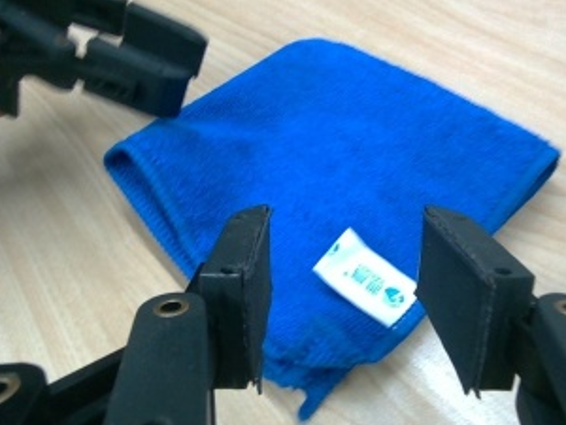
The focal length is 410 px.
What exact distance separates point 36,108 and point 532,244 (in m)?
0.320

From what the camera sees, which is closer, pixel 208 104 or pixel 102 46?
pixel 102 46

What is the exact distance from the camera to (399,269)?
15.1 centimetres

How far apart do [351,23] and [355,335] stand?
8.87 inches

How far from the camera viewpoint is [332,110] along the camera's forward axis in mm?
205

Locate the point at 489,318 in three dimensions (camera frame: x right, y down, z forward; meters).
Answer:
(0.036, 0.018, 0.068)

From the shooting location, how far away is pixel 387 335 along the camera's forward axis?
0.134 meters

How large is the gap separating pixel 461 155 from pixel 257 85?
0.115 metres

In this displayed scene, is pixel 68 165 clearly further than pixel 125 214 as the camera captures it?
Yes

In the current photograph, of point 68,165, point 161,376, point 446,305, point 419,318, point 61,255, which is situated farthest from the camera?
point 68,165

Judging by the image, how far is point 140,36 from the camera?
22.9 cm

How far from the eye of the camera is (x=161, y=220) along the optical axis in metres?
0.191

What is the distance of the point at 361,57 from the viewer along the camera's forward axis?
218 millimetres

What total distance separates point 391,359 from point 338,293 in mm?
31

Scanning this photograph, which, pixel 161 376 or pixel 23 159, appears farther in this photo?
pixel 23 159

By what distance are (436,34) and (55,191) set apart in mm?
248

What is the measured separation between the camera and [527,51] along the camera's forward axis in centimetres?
22.5

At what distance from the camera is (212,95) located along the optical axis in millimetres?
228

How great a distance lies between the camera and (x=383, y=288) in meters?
0.143

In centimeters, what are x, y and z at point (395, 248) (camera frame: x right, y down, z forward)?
(4.4, 1.4, 15.8)

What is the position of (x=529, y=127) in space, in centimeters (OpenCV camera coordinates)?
(12.1, -4.2, 19.3)

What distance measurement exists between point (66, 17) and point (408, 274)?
0.220 meters

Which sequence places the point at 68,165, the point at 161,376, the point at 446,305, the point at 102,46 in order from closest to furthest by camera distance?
the point at 161,376, the point at 446,305, the point at 102,46, the point at 68,165
